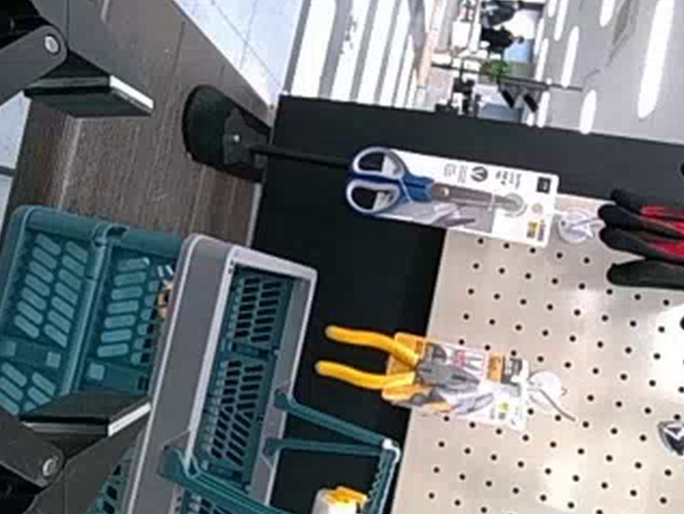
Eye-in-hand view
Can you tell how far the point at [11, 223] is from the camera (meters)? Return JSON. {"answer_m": 0.318}
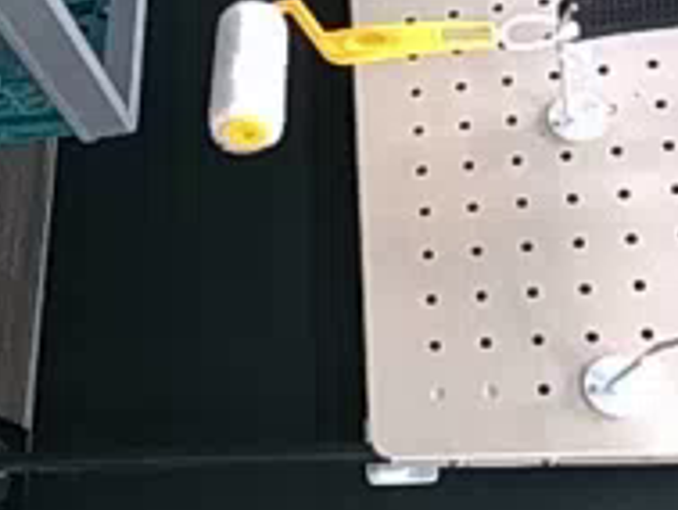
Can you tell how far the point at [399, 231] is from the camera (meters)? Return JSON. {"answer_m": 0.499}
